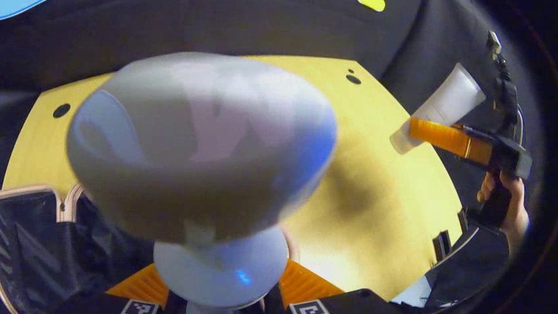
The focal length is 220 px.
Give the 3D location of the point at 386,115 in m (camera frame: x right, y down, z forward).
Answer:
(0.339, -0.139, 0.589)

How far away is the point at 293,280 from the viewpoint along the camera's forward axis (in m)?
0.10

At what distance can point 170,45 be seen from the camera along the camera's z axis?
0.40 m

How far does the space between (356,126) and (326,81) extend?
188mm

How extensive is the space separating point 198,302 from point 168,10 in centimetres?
50.4

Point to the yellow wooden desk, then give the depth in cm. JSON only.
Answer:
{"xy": [384, 206], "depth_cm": 39.5}

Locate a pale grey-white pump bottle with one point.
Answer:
(200, 152)

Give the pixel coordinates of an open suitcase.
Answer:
[21,245]

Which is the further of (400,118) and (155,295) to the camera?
(400,118)

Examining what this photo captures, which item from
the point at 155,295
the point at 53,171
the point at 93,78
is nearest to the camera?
the point at 155,295

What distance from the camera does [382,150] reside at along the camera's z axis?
489 millimetres

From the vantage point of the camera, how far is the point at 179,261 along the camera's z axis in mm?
74

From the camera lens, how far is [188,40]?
0.41 m

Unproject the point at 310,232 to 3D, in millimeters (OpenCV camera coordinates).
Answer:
(55, 137, 326)

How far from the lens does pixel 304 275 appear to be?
0.10 meters

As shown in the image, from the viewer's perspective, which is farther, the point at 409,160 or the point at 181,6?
the point at 409,160

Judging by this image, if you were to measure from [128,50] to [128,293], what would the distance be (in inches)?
21.09

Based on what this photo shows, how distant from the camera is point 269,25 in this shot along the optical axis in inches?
17.64

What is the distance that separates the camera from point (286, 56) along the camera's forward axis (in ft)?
2.00

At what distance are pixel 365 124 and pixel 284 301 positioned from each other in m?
0.53
